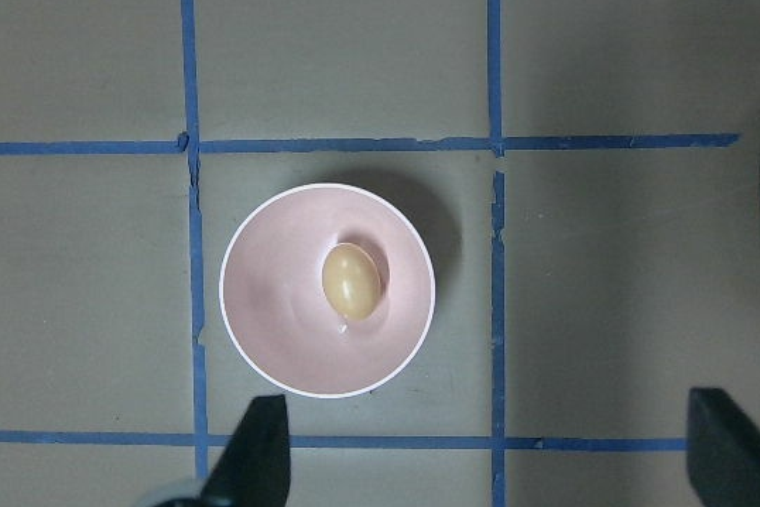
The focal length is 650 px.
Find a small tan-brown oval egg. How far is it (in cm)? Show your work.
Pixel: (351, 280)
Endpoints: (351, 245), (351, 319)
Size in pixels = 319 - 245 = 74 px
True size ≈ 5.5 cm
Depth = focal length × true size / size in pixels = 650 × 5.5 / 74 = 48.3 cm
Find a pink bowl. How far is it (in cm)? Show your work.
Pixel: (284, 328)
Endpoints: (219, 290), (434, 290)
Size in pixels = 434 - 219 = 215 px
True size ≈ 15.1 cm
Depth = focal length × true size / size in pixels = 650 × 15.1 / 215 = 45.7 cm
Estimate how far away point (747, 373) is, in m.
0.510
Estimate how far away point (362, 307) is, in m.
0.482
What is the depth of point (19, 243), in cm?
53.0
